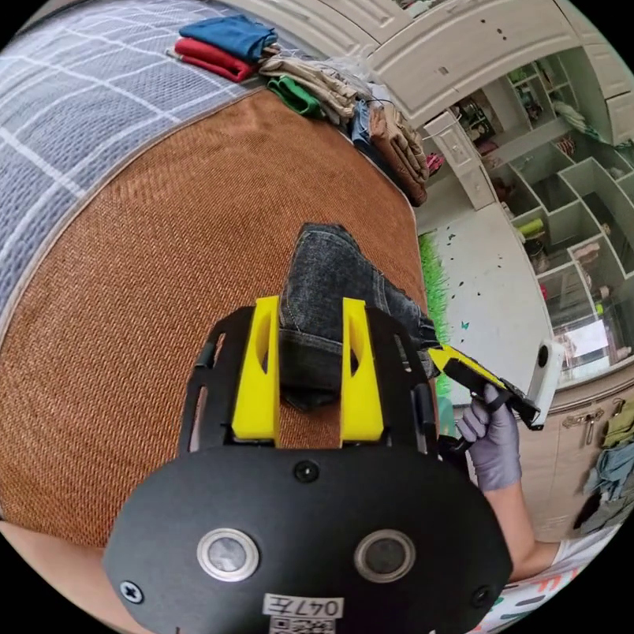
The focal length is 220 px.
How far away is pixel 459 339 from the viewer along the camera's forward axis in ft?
5.717

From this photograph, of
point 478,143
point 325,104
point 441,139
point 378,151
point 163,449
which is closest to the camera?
point 163,449

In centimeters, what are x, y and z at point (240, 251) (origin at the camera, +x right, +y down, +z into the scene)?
(-11.9, -10.2, 32.5)

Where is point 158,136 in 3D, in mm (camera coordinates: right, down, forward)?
(-290, -322, 250)

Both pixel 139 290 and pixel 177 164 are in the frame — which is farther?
pixel 177 164

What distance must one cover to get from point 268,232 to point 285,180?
0.181 metres

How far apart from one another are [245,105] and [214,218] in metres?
0.460

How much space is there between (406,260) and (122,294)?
0.814 m

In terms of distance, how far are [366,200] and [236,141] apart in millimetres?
473

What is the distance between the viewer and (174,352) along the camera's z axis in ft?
0.750

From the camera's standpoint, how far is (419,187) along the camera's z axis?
926 millimetres

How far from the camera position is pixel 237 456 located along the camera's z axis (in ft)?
0.169

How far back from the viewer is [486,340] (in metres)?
1.551

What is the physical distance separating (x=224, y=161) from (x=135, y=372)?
1.305 feet

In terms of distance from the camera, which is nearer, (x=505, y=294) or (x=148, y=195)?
(x=148, y=195)

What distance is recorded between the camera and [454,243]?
2067 millimetres

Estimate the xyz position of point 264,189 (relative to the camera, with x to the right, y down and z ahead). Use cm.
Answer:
(-10.5, -25.6, 39.3)

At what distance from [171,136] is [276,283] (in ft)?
1.180

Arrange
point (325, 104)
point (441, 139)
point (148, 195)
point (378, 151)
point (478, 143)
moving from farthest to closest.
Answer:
point (478, 143), point (441, 139), point (378, 151), point (325, 104), point (148, 195)

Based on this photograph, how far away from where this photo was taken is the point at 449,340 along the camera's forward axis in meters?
1.807

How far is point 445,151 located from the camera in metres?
1.356

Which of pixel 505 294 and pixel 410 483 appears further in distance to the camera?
pixel 505 294

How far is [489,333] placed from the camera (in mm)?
1546
